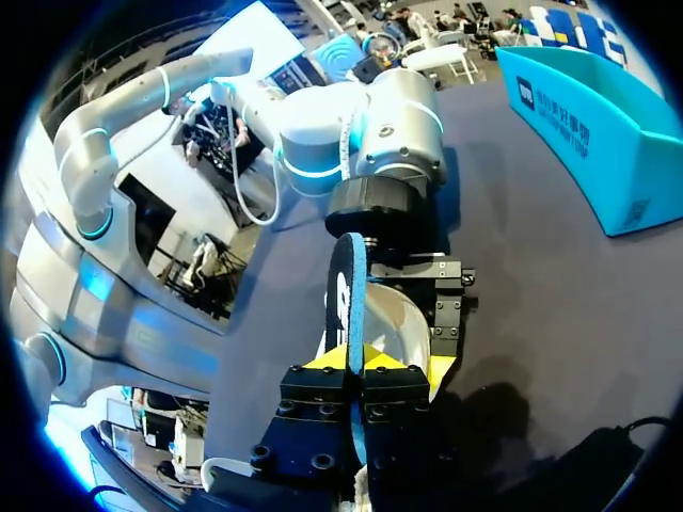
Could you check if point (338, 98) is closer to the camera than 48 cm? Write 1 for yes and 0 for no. 1
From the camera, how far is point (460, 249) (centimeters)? ~23.6 cm
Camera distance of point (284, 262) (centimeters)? ~40.2 cm
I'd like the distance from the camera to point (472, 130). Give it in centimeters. ~33.0 cm
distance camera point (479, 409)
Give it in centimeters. ~14.3 cm
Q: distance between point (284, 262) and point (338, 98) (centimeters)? ~29.3 cm
